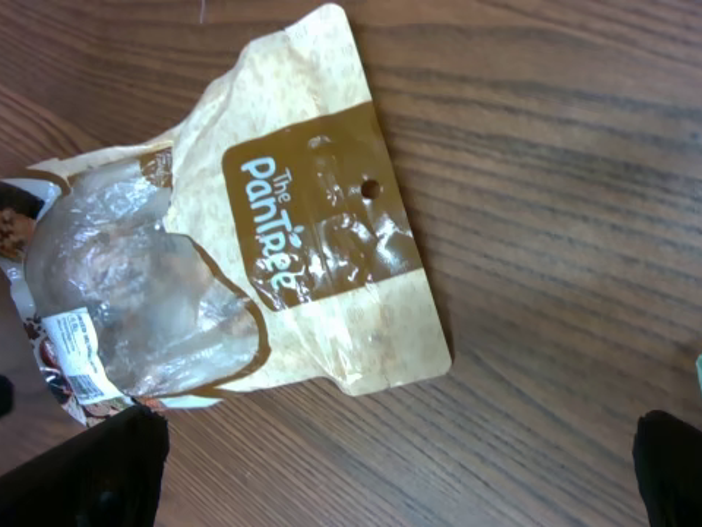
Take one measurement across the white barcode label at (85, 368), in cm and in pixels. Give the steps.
Physical span ≈ 4.6 cm
Edges: (63, 313), (99, 400)
Span in the image = √((99 − 63)² + (400 − 313)²) = 94 px
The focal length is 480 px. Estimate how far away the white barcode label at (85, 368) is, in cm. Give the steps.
Depth = focal length × physical span / span in the image = 480 × 4.6 / 94 = 23.5 cm
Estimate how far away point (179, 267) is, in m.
0.208
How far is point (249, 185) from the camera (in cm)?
19.1
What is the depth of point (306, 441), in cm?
22.2
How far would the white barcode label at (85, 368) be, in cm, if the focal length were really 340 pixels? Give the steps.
Depth = focal length × physical span / span in the image = 340 × 4.6 / 94 = 16.6 cm
